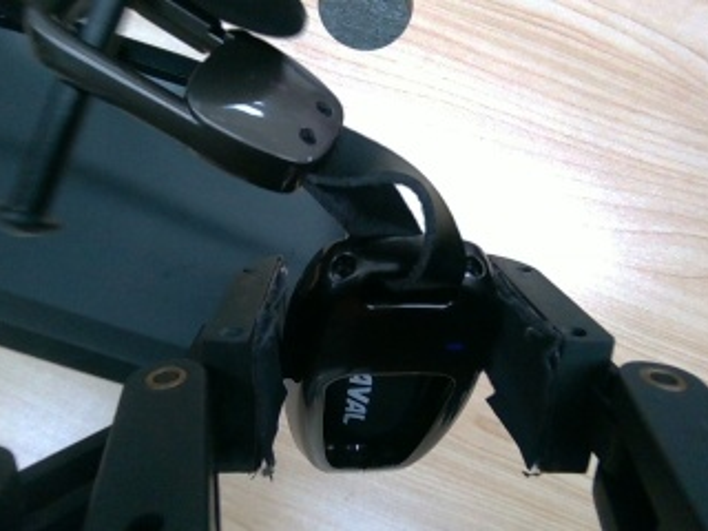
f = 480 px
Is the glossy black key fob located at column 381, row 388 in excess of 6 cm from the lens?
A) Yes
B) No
A)
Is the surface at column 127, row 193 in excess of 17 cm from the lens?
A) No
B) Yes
B)
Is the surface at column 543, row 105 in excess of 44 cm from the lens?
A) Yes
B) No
B)
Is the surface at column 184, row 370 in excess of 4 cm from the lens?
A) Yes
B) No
A)
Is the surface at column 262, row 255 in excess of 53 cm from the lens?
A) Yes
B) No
B)
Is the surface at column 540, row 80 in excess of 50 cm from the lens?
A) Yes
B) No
B)
